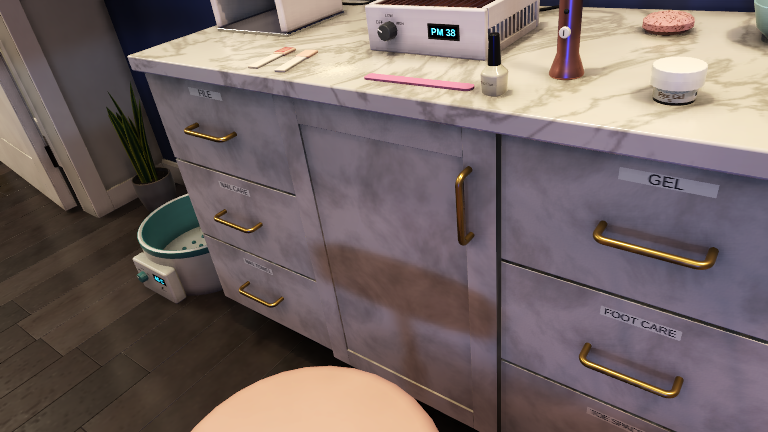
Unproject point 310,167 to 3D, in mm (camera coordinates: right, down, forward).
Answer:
(-130, -86, 958)

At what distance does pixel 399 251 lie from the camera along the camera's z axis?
927 mm

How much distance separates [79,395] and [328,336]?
0.695 m

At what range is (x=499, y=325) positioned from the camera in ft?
2.884

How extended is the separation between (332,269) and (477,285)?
0.343 meters

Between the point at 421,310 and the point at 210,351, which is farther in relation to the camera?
the point at 210,351

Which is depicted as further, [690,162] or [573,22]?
[573,22]

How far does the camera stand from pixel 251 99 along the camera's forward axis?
964 millimetres

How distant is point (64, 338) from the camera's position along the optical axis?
1.577 m

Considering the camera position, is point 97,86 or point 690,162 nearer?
point 690,162

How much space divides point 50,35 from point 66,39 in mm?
53

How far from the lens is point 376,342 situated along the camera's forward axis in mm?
1122

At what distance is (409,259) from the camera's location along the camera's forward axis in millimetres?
922

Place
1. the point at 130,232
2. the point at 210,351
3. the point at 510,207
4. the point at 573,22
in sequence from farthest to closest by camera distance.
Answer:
the point at 130,232, the point at 210,351, the point at 510,207, the point at 573,22

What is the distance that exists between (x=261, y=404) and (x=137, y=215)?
1711 millimetres

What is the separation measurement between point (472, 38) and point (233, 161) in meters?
0.556

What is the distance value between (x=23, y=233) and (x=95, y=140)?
47.6 centimetres

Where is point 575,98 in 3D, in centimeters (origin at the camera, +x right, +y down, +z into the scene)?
(23.1, -14.2, 65.2)

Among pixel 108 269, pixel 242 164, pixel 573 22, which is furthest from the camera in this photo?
pixel 108 269

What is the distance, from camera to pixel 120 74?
2101 mm

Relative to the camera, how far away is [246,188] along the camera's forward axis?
3.698 ft

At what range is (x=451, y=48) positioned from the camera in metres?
0.828

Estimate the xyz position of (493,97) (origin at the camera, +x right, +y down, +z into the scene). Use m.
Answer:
(0.139, -0.150, 0.684)
